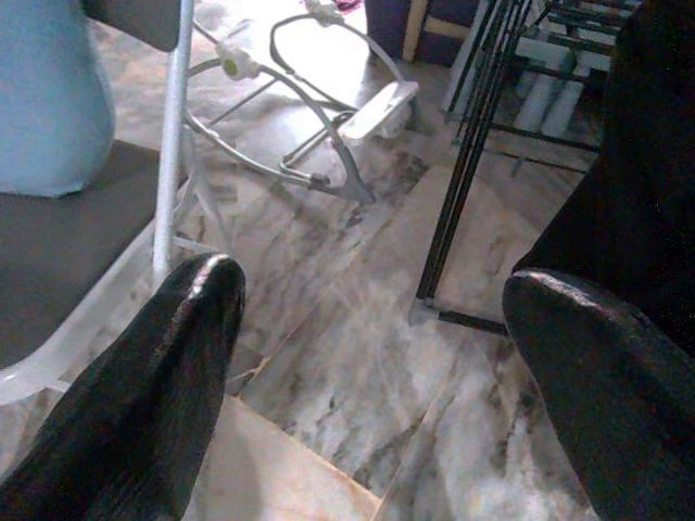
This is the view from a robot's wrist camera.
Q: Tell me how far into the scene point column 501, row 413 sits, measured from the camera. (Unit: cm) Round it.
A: 80
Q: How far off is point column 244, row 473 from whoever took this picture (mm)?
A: 689
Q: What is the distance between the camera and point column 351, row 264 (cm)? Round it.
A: 97
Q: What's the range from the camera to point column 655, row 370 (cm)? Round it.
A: 6
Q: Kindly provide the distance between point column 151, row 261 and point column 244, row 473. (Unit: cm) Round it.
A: 39
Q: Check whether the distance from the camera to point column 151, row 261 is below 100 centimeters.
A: yes
